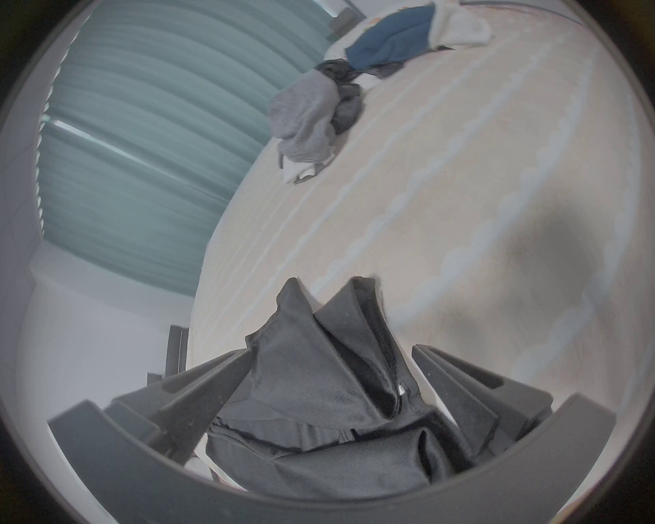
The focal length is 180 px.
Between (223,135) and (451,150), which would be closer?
(451,150)

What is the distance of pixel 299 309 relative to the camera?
0.176 m

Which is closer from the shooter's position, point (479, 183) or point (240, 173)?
point (479, 183)

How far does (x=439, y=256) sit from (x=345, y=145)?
23.8cm

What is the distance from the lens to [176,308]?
1909 millimetres

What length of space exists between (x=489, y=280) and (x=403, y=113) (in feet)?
0.761

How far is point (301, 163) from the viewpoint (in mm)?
273

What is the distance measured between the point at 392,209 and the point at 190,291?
2939 mm

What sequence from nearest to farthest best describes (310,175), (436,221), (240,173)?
(436,221) < (310,175) < (240,173)

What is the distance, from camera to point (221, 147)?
43.67 inches

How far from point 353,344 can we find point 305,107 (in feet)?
1.097

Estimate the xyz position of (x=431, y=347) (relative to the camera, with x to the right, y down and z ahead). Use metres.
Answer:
(0.055, 0.045, 0.080)

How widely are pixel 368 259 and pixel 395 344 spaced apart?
0.075 meters

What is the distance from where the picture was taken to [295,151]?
24.3 cm

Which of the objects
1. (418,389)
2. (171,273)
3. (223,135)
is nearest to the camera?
(418,389)

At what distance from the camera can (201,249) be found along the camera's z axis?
68.60 inches

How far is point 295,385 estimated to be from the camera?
0.511ft

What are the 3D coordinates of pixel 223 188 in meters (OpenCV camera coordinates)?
(-0.909, -0.651, 1.348)

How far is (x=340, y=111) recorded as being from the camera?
0.244m

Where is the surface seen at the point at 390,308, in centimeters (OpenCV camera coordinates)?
(4.8, 3.5, 12.7)

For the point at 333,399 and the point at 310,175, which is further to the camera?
the point at 310,175

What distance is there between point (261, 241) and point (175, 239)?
194.2 cm

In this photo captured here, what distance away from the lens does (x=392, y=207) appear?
153mm
